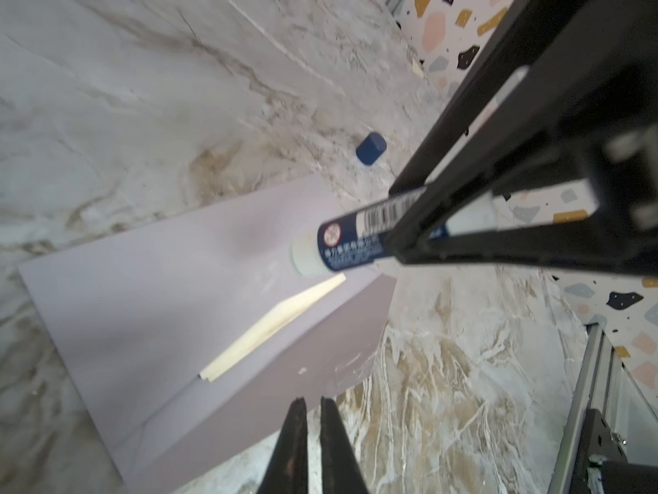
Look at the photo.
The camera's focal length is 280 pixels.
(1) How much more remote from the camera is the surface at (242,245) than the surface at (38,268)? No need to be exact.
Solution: 3 inches
